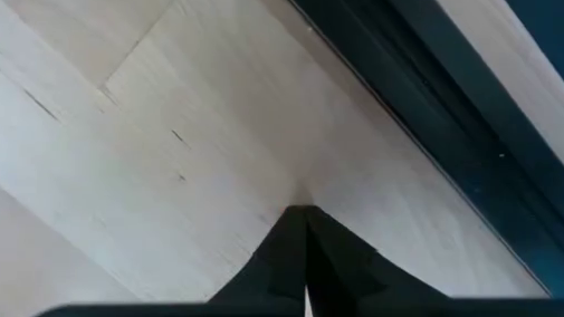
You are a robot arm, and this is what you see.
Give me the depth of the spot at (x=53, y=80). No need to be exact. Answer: The camera is 97 millimeters from the spot at (x=53, y=80).
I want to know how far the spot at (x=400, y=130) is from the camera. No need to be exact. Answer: Close to 99 millimeters.
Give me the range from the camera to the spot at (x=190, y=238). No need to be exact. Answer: I'd say 113 millimeters.
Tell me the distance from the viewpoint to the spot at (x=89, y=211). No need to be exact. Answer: It's about 111 millimeters away.
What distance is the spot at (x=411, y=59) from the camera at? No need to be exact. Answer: 93 millimeters.
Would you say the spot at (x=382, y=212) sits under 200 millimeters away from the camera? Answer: Yes
